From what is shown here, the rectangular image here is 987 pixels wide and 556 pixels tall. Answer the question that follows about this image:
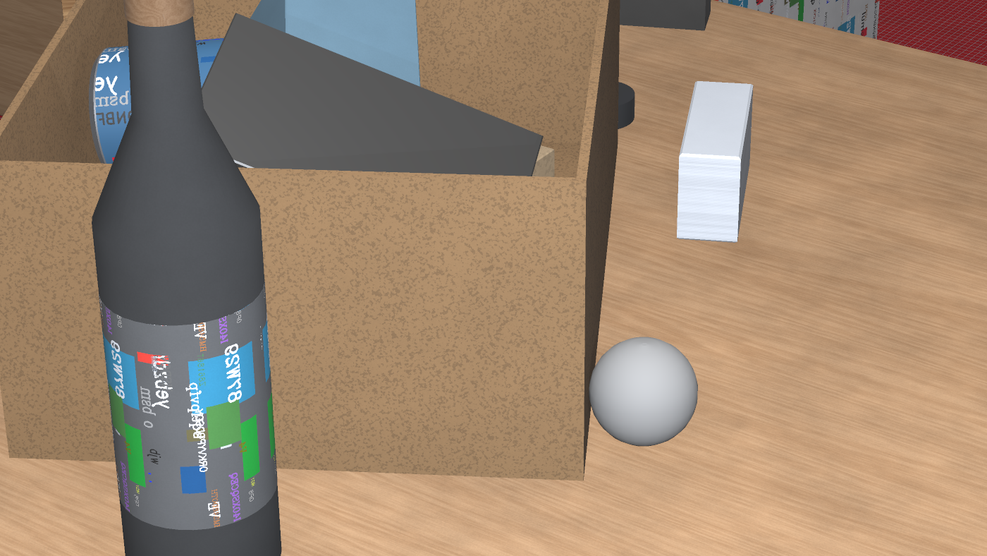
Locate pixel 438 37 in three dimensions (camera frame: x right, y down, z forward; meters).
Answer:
(-0.036, -0.155, 1.556)

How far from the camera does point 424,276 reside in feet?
3.899

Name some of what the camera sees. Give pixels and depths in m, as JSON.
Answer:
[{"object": "ball", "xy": [643, 391], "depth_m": 1.231}]

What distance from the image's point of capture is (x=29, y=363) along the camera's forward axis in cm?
123.3

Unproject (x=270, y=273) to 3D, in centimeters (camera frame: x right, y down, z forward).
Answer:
(-11.0, -0.2, 119.5)

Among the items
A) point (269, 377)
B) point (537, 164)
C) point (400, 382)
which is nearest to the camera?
point (269, 377)

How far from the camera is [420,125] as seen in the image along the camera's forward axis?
4.116ft

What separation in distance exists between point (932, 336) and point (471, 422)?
0.295 metres

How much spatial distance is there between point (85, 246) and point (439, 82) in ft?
1.392

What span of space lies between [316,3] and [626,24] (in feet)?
1.271

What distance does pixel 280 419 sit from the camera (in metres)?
1.236

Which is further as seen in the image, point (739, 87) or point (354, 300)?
point (739, 87)

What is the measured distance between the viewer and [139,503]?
3.723 ft

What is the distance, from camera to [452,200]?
1.167 meters

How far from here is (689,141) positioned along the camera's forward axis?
1.457 meters

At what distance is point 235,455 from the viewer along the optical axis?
3.678 ft

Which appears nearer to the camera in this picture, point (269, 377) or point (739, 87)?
point (269, 377)

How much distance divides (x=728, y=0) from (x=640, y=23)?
135.3 centimetres
